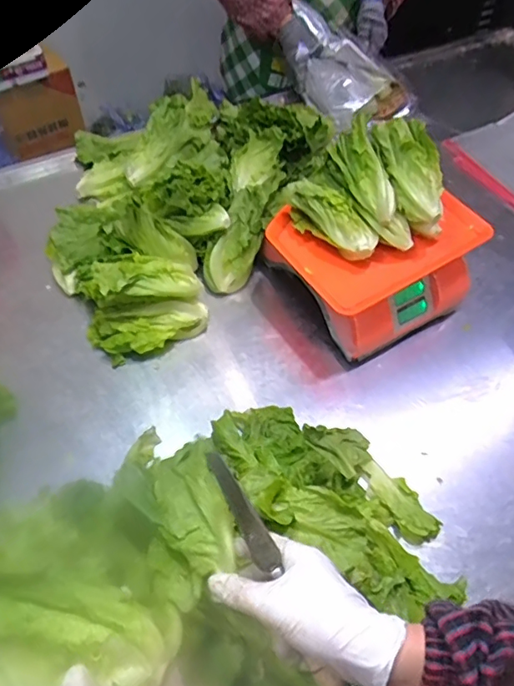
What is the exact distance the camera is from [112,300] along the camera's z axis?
740mm

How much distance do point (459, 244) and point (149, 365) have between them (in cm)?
49.8

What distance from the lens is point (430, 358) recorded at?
0.82 metres

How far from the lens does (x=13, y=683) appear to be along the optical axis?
347 mm

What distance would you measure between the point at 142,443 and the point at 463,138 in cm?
89.2

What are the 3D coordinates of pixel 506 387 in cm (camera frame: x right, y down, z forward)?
(36.6, 6.6, 78.5)

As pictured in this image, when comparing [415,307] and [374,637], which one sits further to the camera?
[415,307]

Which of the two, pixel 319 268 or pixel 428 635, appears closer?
pixel 428 635

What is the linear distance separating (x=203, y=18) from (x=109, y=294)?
53.10 inches

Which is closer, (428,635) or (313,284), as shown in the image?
(428,635)

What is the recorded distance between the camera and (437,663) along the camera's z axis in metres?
0.34

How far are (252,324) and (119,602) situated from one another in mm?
506

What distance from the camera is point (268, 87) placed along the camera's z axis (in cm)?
125.4

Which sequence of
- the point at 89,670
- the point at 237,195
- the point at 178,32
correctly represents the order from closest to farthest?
the point at 89,670
the point at 237,195
the point at 178,32

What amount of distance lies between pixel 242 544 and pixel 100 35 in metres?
1.84

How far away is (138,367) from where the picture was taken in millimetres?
789

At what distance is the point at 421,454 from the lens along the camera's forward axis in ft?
2.35

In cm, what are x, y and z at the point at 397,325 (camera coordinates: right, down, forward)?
(20.9, -2.7, 79.1)

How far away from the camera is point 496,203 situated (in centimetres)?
99.8

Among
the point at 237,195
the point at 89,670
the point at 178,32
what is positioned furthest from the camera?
the point at 178,32

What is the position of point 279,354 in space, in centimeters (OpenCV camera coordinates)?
(3.3, 1.7, 80.4)

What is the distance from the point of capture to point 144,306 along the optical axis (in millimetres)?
768

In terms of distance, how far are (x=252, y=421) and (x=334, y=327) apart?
0.19 m
